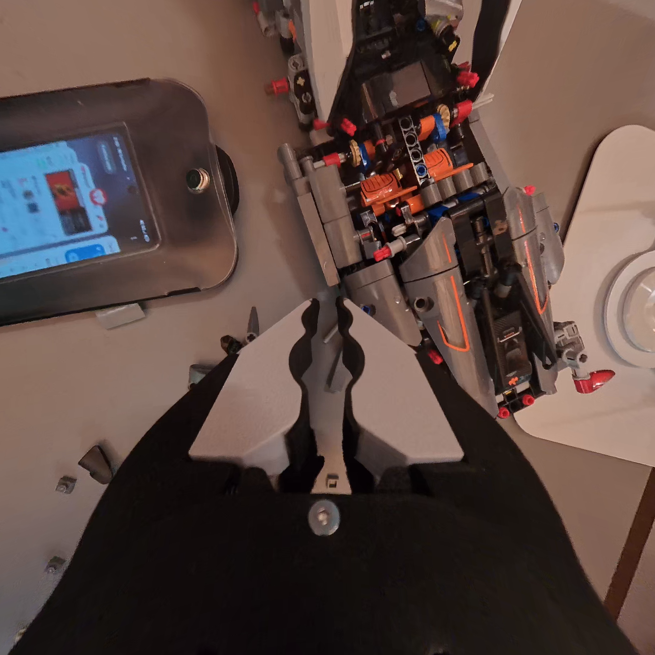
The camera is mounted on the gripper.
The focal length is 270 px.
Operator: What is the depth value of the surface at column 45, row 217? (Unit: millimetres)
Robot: 142 mm.
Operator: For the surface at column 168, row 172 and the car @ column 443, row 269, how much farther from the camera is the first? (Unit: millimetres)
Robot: 23 mm.
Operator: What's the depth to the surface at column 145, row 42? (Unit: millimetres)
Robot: 153 mm.
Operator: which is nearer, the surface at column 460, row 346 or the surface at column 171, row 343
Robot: The surface at column 460, row 346.
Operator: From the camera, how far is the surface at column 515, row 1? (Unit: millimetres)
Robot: 117 mm.
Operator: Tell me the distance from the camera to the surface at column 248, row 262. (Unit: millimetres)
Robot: 172 mm.
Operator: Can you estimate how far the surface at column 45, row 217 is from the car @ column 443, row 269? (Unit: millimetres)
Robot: 200 mm.
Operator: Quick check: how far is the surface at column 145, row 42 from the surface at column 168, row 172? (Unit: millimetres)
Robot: 80 mm.
